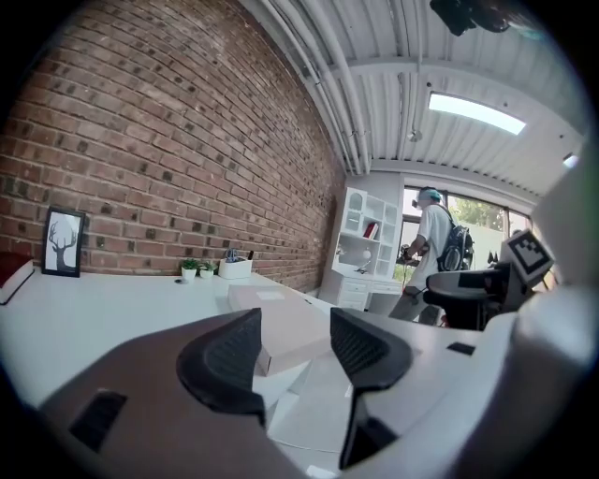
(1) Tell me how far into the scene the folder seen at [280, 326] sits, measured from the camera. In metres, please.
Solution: about 0.292 m
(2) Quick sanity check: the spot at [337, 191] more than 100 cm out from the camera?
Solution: yes
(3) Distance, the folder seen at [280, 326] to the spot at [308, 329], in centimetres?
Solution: about 6.7 cm
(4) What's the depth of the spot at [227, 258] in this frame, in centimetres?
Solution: about 73.8 cm
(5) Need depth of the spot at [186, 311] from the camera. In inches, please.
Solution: about 12.7 in
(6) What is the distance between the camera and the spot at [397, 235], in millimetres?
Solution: about 2120 mm
